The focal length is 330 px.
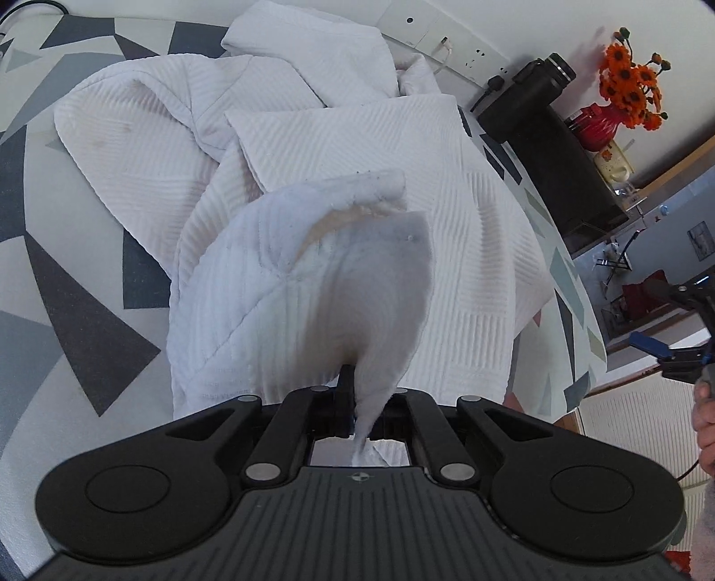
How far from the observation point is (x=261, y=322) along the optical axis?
0.127 m

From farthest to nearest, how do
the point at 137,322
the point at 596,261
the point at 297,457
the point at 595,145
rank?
1. the point at 596,261
2. the point at 595,145
3. the point at 137,322
4. the point at 297,457

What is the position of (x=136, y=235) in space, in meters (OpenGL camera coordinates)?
(-0.147, 0.039, -0.182)

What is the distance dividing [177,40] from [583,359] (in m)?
0.753

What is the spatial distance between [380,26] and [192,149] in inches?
16.27

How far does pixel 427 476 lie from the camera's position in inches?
2.38

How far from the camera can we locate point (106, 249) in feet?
0.553

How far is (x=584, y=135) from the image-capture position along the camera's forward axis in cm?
61.1

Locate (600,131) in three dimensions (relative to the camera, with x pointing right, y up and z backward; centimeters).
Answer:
(59.1, 40.0, -58.3)

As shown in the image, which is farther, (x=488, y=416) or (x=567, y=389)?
(x=567, y=389)

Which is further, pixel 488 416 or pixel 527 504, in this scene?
pixel 488 416

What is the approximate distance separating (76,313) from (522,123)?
2.615 ft

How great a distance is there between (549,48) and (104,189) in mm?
820

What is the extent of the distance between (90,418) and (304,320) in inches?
5.43

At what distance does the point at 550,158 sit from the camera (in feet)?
2.061

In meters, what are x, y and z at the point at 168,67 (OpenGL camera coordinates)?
(-0.173, 0.206, -0.211)

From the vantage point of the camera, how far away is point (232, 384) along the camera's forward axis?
128mm

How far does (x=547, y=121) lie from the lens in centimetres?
61.4

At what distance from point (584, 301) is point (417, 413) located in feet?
2.077

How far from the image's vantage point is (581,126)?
59.6cm

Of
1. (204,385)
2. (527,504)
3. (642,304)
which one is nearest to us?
(527,504)

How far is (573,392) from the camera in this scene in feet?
1.296

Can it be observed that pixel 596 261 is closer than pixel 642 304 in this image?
No
